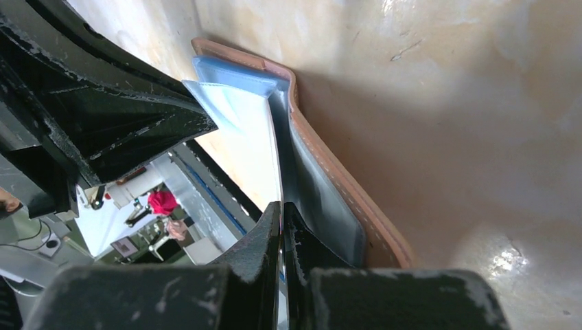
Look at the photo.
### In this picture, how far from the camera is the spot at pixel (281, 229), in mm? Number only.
112

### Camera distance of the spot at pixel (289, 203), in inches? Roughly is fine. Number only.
5

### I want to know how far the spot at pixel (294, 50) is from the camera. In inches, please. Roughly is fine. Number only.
4

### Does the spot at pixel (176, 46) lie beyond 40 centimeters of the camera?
no

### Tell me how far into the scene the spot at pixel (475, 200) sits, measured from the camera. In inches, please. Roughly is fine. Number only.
3

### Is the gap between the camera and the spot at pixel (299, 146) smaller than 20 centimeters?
yes

